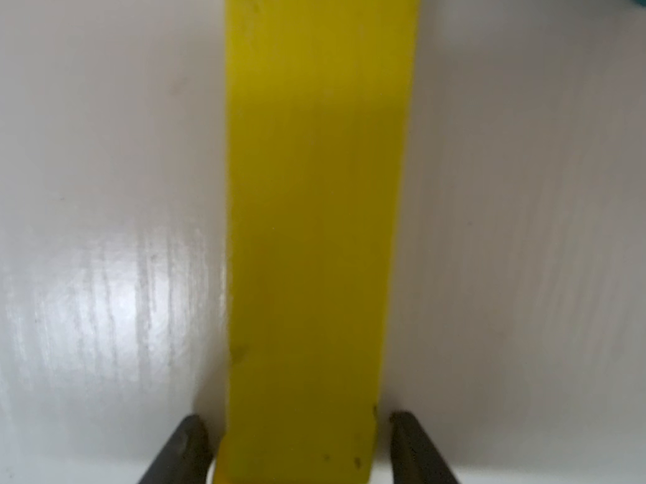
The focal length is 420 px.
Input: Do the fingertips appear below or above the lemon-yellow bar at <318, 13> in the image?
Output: below
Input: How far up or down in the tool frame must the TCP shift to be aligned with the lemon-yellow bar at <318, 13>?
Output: up 83 mm
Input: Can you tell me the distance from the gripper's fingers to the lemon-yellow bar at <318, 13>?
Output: 84 mm
